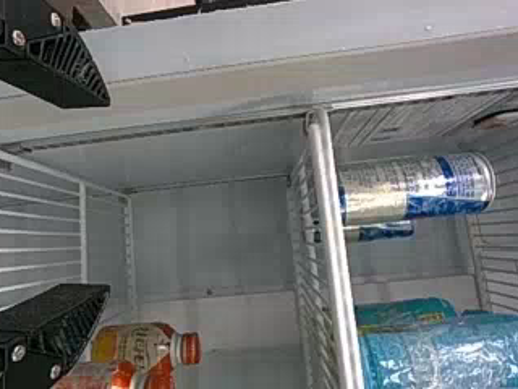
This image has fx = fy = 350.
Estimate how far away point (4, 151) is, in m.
0.316
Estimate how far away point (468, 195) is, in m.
0.278
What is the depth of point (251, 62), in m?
0.225
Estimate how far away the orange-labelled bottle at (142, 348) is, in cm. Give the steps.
Actual size ≈ 13.2 cm
Endpoints: (93, 348), (199, 348)
Size in the image = 199 − 93 = 106 px
Depth = focal length × actual size / size in the image = 350 × 13.2 / 106 = 43.6 cm
